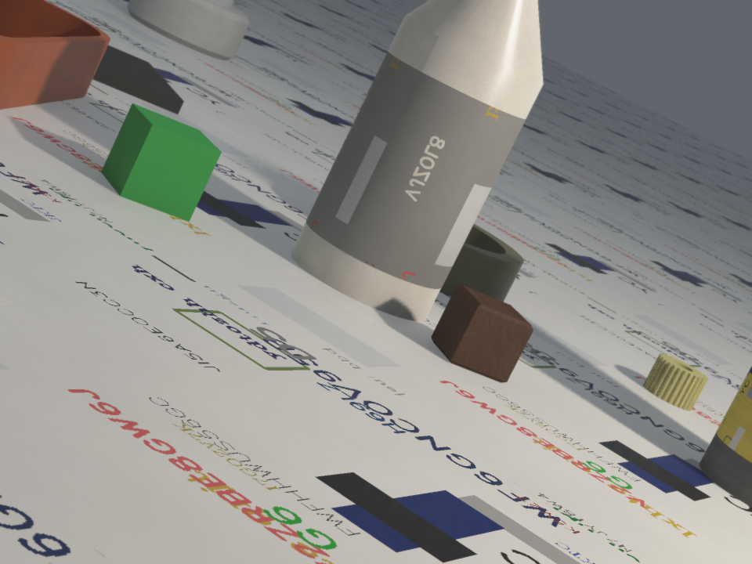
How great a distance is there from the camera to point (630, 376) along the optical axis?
82.9 cm

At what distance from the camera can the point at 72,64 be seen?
804mm

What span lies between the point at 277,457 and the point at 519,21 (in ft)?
0.930

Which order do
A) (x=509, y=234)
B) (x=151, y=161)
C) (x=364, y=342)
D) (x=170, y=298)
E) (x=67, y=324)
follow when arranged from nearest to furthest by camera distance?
(x=67, y=324) → (x=170, y=298) → (x=364, y=342) → (x=151, y=161) → (x=509, y=234)

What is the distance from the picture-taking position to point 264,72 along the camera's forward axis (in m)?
1.333

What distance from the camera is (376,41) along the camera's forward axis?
7.576ft

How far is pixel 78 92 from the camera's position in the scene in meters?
0.838

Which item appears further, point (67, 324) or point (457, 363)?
point (457, 363)

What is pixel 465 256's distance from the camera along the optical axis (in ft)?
2.631

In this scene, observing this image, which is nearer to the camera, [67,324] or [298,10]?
[67,324]

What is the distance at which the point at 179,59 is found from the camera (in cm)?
116.9

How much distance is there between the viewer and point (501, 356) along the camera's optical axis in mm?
676

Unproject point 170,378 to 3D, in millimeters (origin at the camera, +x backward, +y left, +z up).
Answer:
(-487, 57, -27)

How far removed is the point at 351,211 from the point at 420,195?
29 millimetres

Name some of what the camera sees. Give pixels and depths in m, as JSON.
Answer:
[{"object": "cube", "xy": [160, 162], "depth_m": 0.681}, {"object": "gear", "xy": [675, 382], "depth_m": 0.807}]

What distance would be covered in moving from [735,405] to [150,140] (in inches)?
9.88

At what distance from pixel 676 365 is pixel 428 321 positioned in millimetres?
144

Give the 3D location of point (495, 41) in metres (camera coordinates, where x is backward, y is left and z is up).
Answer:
(-0.685, -0.046, 0.093)
